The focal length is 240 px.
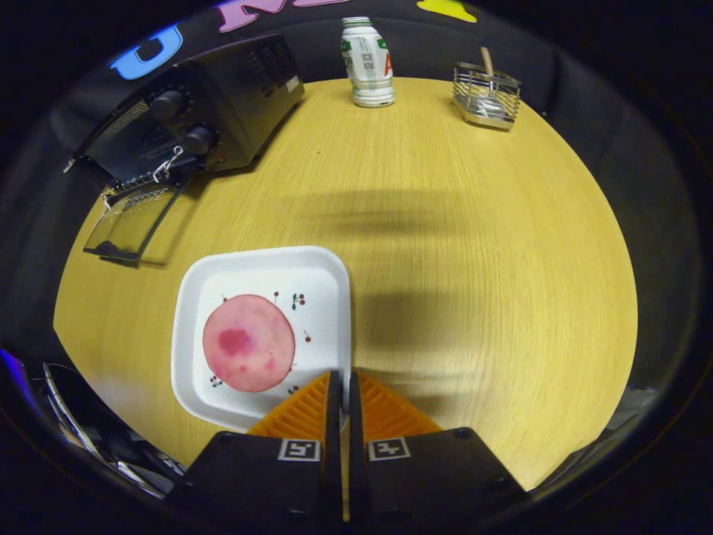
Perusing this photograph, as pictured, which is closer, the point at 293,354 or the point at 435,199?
the point at 293,354

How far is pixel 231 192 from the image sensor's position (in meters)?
0.250

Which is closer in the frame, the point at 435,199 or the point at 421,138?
the point at 435,199

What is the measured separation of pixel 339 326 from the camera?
16.1 cm

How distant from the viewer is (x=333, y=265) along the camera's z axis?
0.175 meters

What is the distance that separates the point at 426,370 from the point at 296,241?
15.5cm

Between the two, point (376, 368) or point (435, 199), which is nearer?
point (376, 368)

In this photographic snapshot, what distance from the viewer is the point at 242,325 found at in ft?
0.555

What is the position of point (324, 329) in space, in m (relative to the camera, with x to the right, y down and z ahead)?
(-0.022, 0.050, 0.164)

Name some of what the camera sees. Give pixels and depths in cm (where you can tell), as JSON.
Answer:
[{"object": "white bottle", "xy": [368, 64]}, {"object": "toaster oven", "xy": [198, 111]}, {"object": "wooden desk", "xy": [445, 223], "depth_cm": 19.4}, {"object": "white square plate", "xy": [318, 269], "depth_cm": 18.5}, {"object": "food", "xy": [248, 343], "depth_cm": 16.2}, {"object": "wire basket", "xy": [486, 96]}]

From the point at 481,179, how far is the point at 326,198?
0.161 meters

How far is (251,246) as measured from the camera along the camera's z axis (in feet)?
0.684

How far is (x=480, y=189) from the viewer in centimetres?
20.8

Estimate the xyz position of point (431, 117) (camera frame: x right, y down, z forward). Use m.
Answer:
(0.109, -0.247, 0.274)

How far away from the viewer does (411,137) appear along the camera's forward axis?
0.253 meters

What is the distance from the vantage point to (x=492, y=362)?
0.455 ft

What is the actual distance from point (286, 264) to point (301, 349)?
76 millimetres

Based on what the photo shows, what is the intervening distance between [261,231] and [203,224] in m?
0.088
